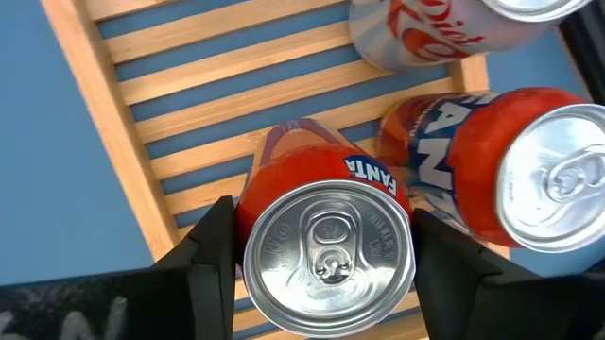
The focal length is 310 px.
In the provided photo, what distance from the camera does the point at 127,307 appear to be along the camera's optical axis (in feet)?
0.11

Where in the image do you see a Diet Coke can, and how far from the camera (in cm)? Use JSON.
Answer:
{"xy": [426, 38], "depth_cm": 12.0}

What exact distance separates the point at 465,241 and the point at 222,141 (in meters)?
0.17

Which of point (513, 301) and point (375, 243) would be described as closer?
point (513, 301)

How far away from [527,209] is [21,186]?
0.29 m

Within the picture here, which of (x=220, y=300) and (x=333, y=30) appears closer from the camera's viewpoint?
(x=220, y=300)

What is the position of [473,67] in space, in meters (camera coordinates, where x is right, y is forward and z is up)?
(0.113, 0.204, 0.070)

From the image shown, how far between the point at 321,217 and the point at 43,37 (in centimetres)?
21.8

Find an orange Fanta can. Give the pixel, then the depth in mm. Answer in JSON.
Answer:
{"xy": [325, 240], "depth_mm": 90}

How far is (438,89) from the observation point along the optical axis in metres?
0.22

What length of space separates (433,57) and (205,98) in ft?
0.46

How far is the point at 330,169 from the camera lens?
0.09 meters

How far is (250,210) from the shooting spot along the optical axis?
3.57 inches

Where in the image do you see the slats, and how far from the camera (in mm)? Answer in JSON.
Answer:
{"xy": [189, 112], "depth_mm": 205}

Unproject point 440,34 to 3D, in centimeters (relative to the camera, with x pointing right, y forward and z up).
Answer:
(5.0, 11.1, 5.0)

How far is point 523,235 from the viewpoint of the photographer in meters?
0.11

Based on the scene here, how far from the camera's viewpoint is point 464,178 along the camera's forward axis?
0.380ft

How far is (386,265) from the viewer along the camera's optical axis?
92 millimetres

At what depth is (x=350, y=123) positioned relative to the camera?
214 millimetres

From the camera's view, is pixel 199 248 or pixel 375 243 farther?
pixel 375 243
